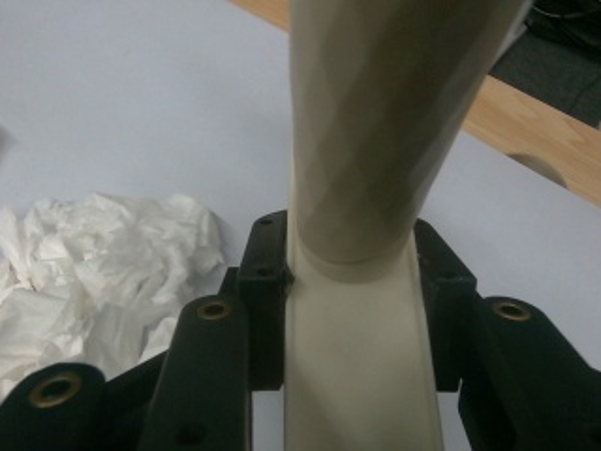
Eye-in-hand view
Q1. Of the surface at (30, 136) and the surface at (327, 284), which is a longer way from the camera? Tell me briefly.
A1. My answer is the surface at (30, 136).

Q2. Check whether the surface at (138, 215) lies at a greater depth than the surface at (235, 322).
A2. Yep

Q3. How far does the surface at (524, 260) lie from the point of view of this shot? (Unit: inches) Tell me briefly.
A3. It's about 8.4 in away.

